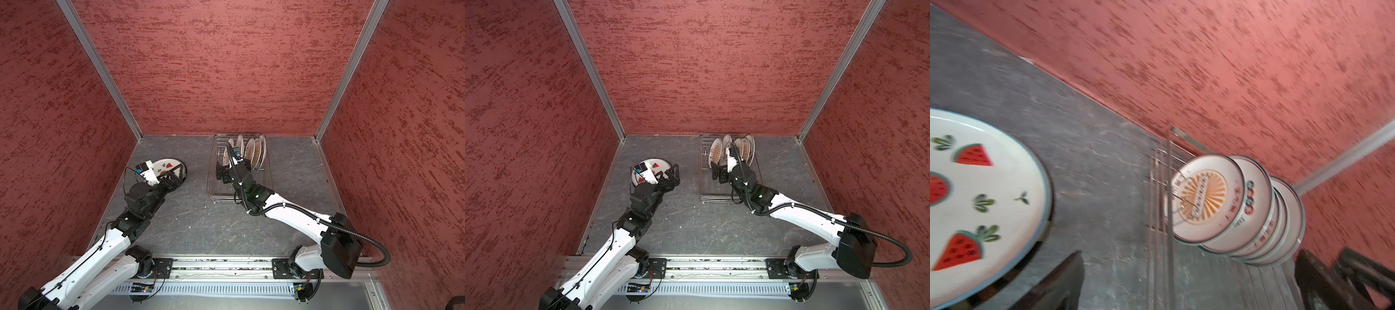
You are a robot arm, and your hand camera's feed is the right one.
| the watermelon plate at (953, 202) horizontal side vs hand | left |
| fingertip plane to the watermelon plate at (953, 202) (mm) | 115 |
